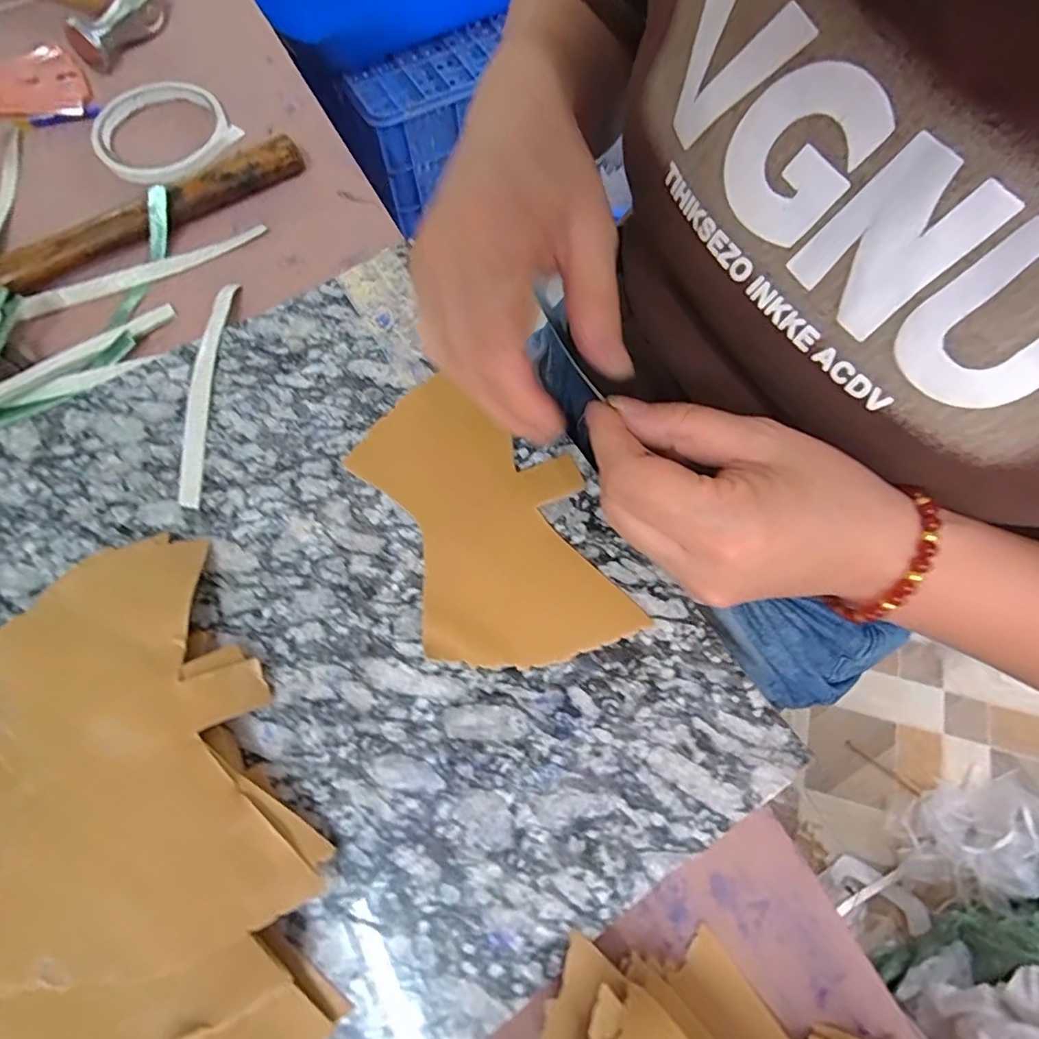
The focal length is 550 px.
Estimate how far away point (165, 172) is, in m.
0.367
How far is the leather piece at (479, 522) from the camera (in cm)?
27.1
